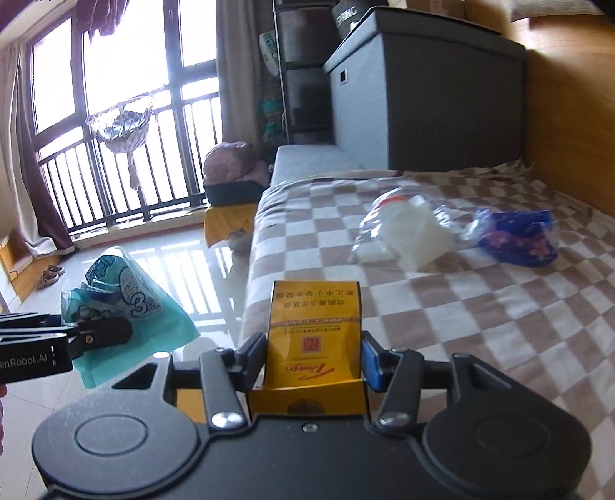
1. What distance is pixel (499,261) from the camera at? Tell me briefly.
Close to 27.0 centimeters.
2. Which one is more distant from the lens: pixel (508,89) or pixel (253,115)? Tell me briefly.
Pixel (253,115) is the more distant one.
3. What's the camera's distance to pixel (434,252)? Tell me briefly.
It's roughly 27.3 centimeters from the lens.
